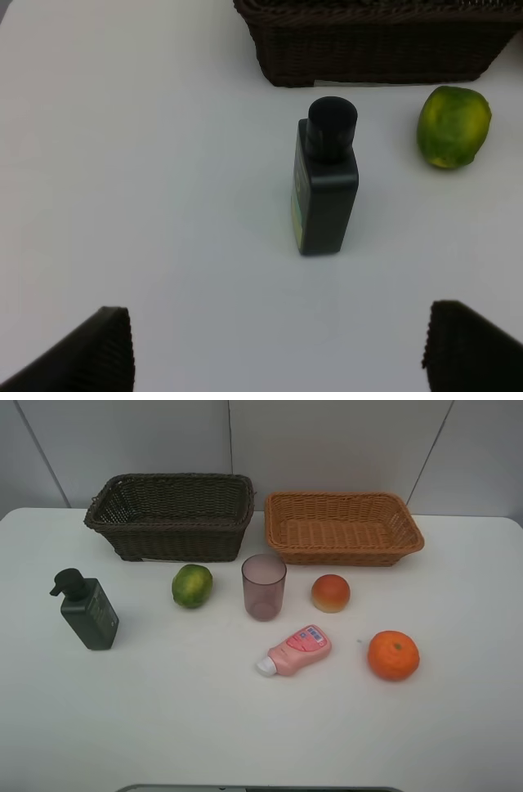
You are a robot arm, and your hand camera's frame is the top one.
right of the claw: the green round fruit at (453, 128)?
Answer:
Yes.
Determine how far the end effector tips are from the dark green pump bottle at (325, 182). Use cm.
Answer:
That's about 21.7 cm.
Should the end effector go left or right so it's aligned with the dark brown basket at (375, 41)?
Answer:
right
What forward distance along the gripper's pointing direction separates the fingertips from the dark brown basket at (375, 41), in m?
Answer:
Looks like 0.392 m.
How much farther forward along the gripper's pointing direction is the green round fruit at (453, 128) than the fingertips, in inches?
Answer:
Estimated 12.6 in.
